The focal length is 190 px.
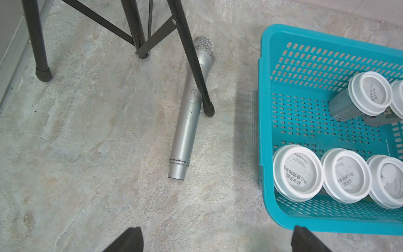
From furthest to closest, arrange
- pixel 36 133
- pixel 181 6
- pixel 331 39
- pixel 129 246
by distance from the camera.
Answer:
pixel 36 133 → pixel 331 39 → pixel 181 6 → pixel 129 246

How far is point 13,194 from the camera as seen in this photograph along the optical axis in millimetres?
274

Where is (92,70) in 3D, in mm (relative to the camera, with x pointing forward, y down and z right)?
(336, -88, -183)

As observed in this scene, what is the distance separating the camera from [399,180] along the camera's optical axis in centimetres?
24.5

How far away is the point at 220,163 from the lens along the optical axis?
308 mm

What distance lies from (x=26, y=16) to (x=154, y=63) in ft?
0.54

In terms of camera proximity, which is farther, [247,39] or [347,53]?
[247,39]

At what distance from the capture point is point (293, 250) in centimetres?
8.9

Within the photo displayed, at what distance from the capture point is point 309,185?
9.18 inches

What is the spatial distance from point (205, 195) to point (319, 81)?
0.29 m

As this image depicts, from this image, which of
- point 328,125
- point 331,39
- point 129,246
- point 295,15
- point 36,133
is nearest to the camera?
point 129,246

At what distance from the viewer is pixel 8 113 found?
0.30 m

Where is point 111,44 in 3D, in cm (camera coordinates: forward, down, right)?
(35.4, -13.7, -15.9)

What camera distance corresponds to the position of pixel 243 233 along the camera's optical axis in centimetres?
27.9

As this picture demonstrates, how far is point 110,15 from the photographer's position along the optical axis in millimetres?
373

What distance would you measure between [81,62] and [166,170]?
22.7cm

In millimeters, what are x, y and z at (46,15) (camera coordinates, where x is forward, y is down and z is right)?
(358, -182, -271)

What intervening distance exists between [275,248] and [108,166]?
0.28 metres

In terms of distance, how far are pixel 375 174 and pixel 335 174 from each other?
0.184ft

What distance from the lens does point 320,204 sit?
9.71 inches

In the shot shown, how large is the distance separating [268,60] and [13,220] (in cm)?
38.8

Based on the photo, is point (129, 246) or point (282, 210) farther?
point (282, 210)
